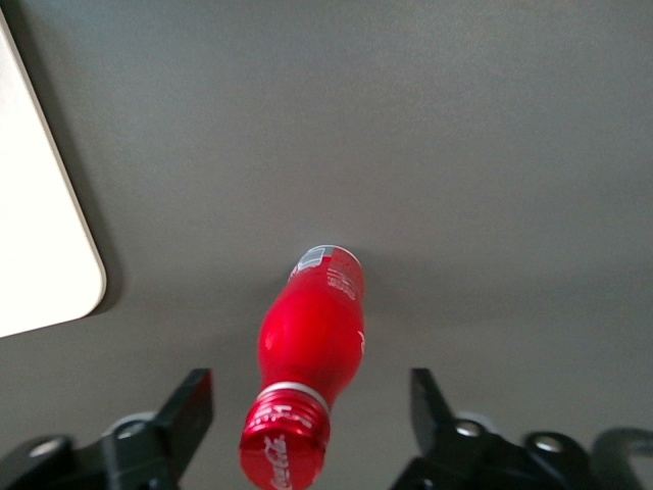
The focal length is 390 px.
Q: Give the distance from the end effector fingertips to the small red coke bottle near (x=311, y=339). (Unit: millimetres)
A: Around 19 millimetres, I'd say.
